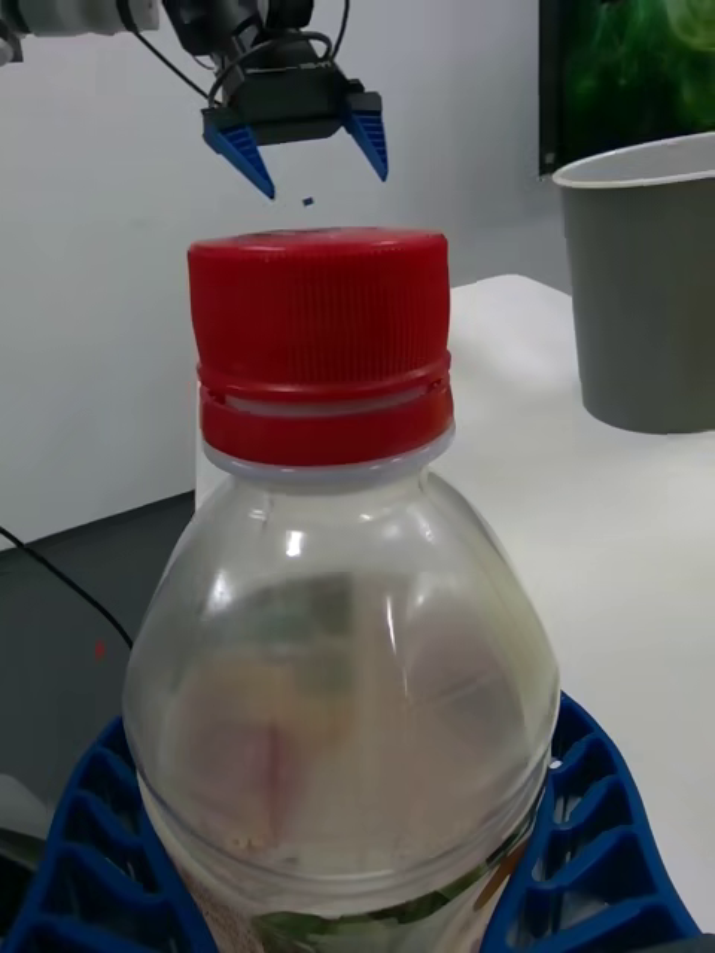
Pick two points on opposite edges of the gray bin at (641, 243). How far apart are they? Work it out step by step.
Physical span ≈ 28.3 cm
Edges: (634, 148), (634, 429)
Span in the image = 429 − 148 = 281 px
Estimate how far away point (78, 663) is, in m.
1.514
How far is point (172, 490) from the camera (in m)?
2.062
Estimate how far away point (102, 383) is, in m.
1.820
